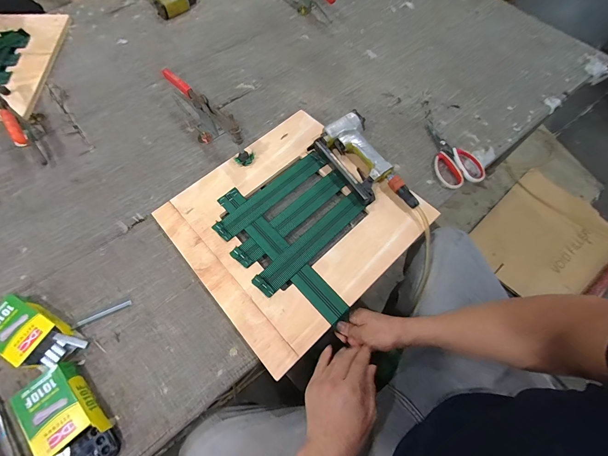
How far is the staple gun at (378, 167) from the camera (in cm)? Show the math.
Edges: (315, 139), (418, 206)
True size across the line of sight ≈ 25.9 cm
Size in the image = √((418 − 315)² + (206 − 139)²) = 123 px
Focal length ≈ 290 px
Distance = focal length × true size ÷ size in the image = 290 × 25.9 ÷ 123 = 61.1 cm
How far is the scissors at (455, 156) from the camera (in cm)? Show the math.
Edges: (425, 128), (486, 175)
True size across the line of sight ≈ 17.4 cm
Size in the image = √((486 − 425)² + (175 − 128)²) = 77 px
Distance = focal length × true size ÷ size in the image = 290 × 17.4 ÷ 77 = 65.5 cm
